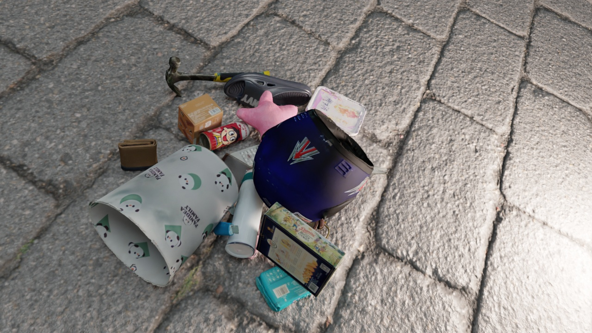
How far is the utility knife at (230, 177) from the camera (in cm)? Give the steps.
Edges: (227, 153), (232, 215)
True size across the view ≈ 16.5 cm
Size in the image = sqrt((232 - 227)^2 + (215 - 153)^2) = 62 px
Focal length ≈ 420 px
Depth = focal length * true size / size in the image = 420 * 16.5 / 62 = 111.8 cm
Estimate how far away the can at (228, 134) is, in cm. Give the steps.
Edges: (199, 143), (251, 127)
True size across the view ≈ 15.1 cm
Size in the image = sqrt((251 - 199)^2 + (143 - 127)^2) = 54 px
Depth = focal length * true size / size in the image = 420 * 15.1 / 54 = 117.4 cm
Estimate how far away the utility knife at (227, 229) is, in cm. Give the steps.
Edges: (213, 229), (238, 230)
True size across the view ≈ 5.6 cm
Size in the image = sqrt((238 - 213)^2 + (230 - 229)^2) = 25 px
Depth = focal length * true size / size in the image = 420 * 5.6 / 25 = 94.1 cm
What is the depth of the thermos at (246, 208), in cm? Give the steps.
Edges: (252, 169), (232, 255)
True size across the view ≈ 21.3 cm
Size in the image = sqrt((252 - 232)^2 + (255 - 169)^2) = 88 px
Depth = focal length * true size / size in the image = 420 * 21.3 / 88 = 101.7 cm
